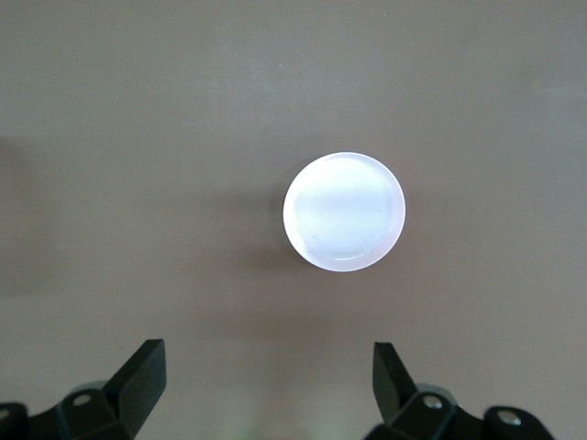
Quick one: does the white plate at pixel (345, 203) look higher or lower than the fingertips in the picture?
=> The white plate at pixel (345, 203) is higher in the picture.
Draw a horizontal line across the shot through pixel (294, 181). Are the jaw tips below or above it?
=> The jaw tips appear below pixel (294, 181) in the shot.
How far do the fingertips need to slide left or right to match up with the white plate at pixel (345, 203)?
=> Should be 0.091 m to the right.
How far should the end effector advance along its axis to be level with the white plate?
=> 0.392 m from the fingertips.
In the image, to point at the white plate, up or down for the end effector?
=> The gripper should go up.
